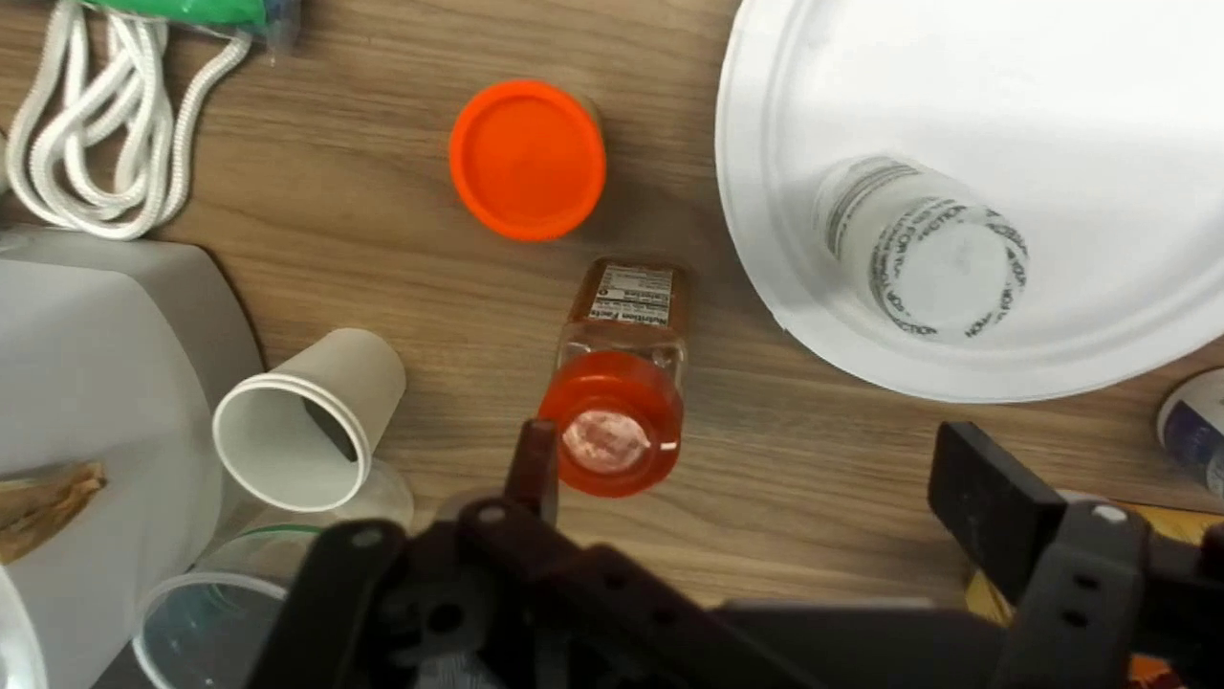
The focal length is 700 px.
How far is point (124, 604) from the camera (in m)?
0.258
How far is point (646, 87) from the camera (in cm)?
26.1
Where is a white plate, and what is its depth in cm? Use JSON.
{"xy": [1047, 97], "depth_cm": 24.7}
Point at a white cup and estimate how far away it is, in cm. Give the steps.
Pixel: (299, 465)
Opposite edges: (284, 362), (356, 492)
Size in pixels = √((356 - 284)² + (492 - 362)²) = 149 px
Actual size ≈ 5.8 cm
Distance from the camera = focal length × actual size / size in pixels = 700 × 5.8 / 149 = 27.2 cm
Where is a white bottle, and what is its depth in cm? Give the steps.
Pixel: (928, 252)
Opposite edges: (868, 305), (963, 186)
Size in pixels = √((963 - 868)² + (305 - 186)²) = 152 px
Actual size ≈ 4.2 cm
Distance from the camera = focal length × actual size / size in pixels = 700 × 4.2 / 152 = 19.3 cm
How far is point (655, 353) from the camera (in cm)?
21.7
